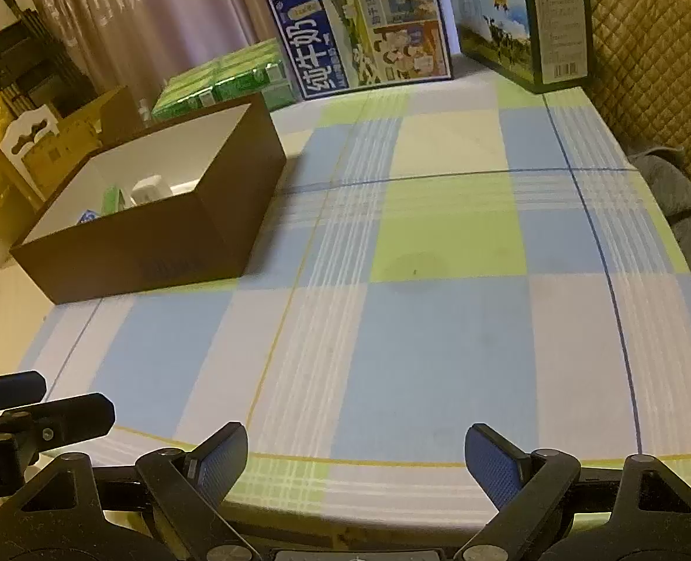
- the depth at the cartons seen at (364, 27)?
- 25.7 inches.
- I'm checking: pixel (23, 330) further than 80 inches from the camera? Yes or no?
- No.
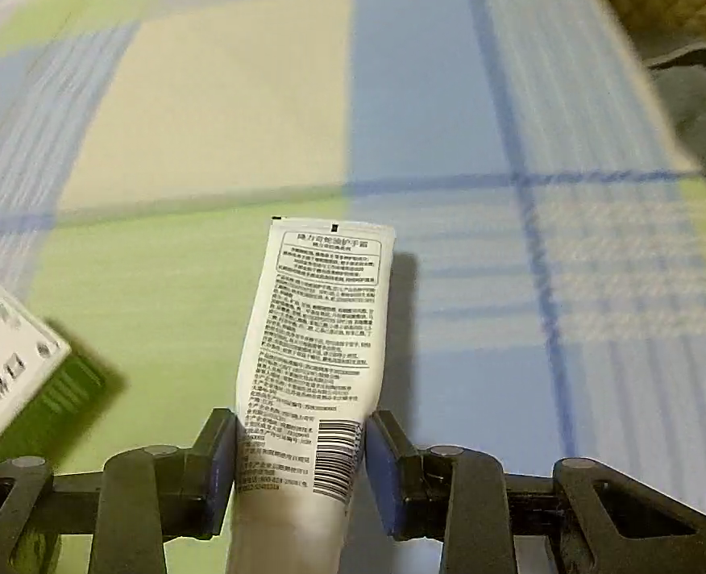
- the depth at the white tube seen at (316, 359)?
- 5.9 inches.
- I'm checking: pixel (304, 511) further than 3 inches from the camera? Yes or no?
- Yes.
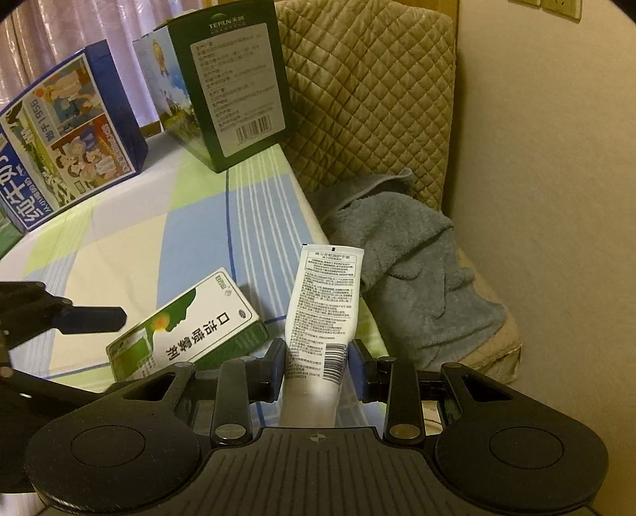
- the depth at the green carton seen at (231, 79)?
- 10.6 inches.
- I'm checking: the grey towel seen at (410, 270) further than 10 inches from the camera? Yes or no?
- Yes.
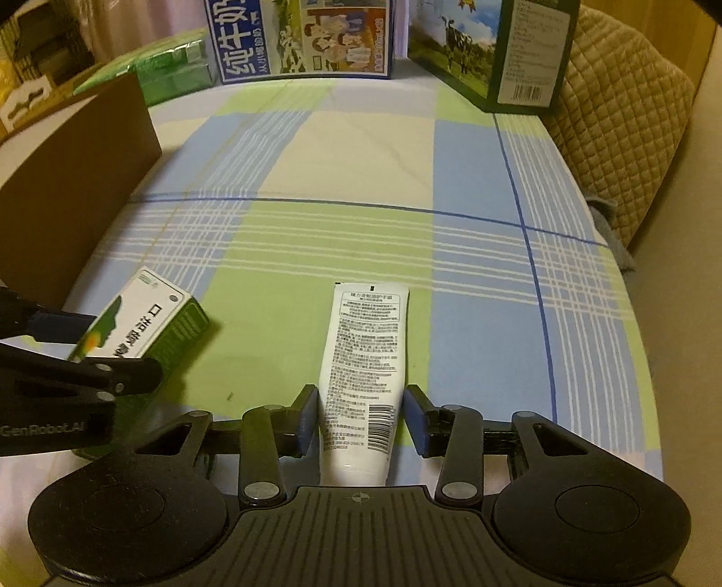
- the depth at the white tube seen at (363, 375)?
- 5.8 inches.
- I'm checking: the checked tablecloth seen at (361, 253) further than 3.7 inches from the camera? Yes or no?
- Yes.
